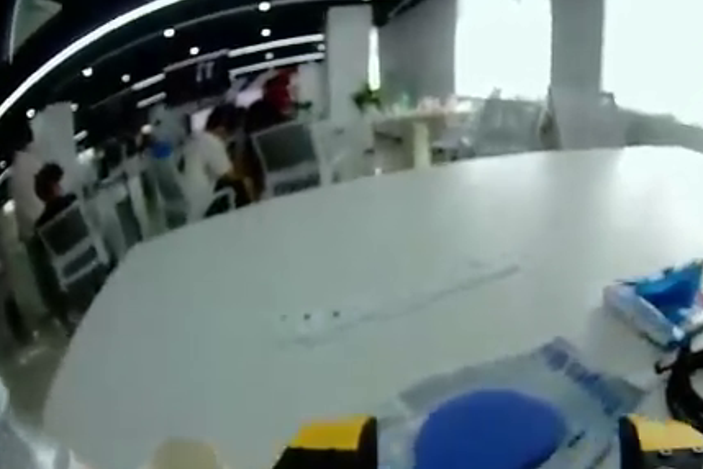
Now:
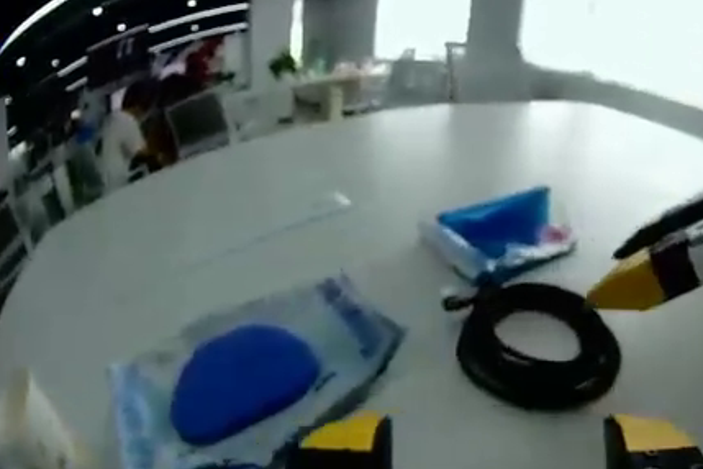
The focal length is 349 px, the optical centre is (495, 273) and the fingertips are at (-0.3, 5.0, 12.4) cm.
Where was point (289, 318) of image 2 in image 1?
[520, 383]
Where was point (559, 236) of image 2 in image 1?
out of view
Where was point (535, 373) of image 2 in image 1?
out of view
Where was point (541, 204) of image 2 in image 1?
[700, 274]
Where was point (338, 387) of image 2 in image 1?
[595, 442]
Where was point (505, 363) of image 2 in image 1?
out of view
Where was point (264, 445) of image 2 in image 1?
out of view
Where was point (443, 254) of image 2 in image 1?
[634, 322]
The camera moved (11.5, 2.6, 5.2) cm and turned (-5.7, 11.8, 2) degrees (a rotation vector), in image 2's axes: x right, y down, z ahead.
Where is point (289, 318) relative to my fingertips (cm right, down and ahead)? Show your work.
Same point in image 1: (520, 383)
Lens distortion: too large to triangulate
Depth: about 21.6 cm
Right of the camera: about -14.8 cm
Down from the camera: about 3.3 cm
Offset = (right, down, depth) - fingertips = (-14.8, 3.3, 21.6) - (-0.3, 5.0, 12.4) = (-14.5, -1.7, 9.2) cm
Would closing now pinch that exact spot? no
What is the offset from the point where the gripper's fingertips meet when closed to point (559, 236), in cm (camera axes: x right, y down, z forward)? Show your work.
Same point in image 1: out of view, so can't triangulate
Depth: about 35.8 cm
Right of the camera = (x - centre x) * depth / focal length = (559 - 495) * 35.8 / 349 = 6.6 cm
Down from the camera = (y - centre y) * depth / focal length = (236 - 273) * 35.8 / 349 = -3.8 cm
Offset = (right, down, depth) - fingertips = (6.6, -3.8, 35.8) - (-0.3, 5.0, 12.4) = (6.9, -8.8, 23.4) cm
Would closing now pinch that exact spot? no
